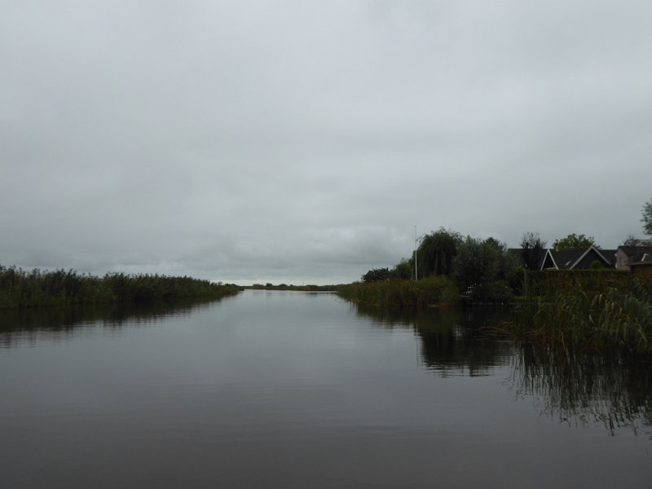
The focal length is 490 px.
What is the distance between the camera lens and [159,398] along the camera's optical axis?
7.31 meters

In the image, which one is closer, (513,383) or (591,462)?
(591,462)

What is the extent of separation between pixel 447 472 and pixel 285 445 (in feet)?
5.73

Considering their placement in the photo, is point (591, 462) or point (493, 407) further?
point (493, 407)

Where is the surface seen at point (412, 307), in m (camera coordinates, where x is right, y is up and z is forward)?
(5.83, -4.24, 32.62)

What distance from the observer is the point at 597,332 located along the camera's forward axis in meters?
10.7

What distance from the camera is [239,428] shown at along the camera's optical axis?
5926mm

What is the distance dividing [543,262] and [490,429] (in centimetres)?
5930

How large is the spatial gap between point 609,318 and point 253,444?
8.16m

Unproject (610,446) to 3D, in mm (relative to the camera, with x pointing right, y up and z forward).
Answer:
(3108, -2201, 5305)

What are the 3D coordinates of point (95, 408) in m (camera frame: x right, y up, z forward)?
(-3.20, -2.28, 6.75)

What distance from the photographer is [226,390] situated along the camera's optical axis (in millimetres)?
7867

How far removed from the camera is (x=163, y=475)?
14.7 feet

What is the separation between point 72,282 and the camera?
30.2 meters

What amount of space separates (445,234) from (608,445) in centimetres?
3477

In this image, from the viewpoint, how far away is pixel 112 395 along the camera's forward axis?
7.47 metres

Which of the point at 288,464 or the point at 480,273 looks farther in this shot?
the point at 480,273

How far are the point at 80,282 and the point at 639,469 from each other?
106 ft

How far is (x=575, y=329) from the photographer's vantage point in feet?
36.6

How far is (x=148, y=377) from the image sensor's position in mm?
8781

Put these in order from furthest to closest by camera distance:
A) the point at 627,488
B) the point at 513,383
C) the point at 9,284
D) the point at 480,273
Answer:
the point at 480,273, the point at 9,284, the point at 513,383, the point at 627,488

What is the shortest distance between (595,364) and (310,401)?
631cm

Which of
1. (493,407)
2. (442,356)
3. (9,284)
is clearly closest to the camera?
(493,407)
